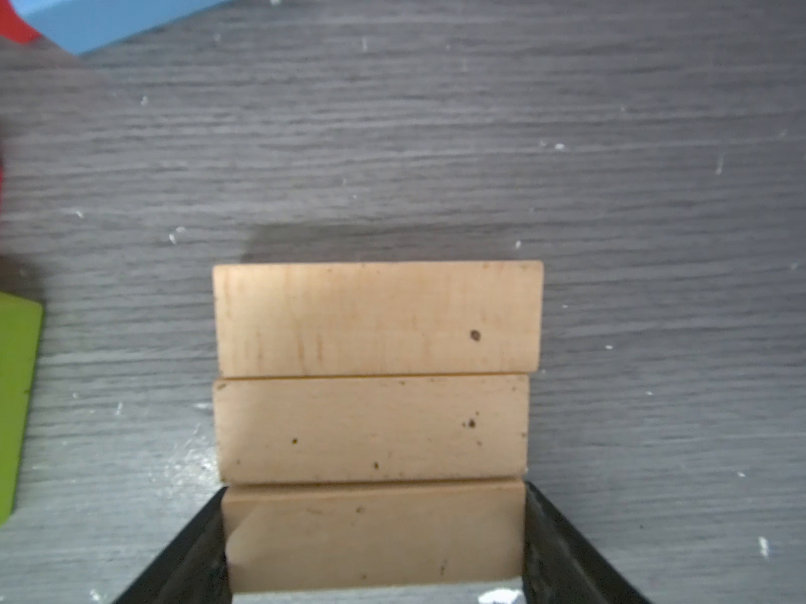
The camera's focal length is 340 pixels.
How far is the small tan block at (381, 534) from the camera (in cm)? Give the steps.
Physical size ≈ 6.9 cm
Endpoints: (226, 539), (523, 531)
Size in pixels = sqrt((523 - 226)^2 + (539 - 531)^2) = 297 px
Distance from the camera = focal length * physical size / size in pixels = 340 * 6.9 / 297 = 7.9 cm
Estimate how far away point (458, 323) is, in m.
0.075
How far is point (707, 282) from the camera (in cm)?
8.9
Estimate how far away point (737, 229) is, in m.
0.087
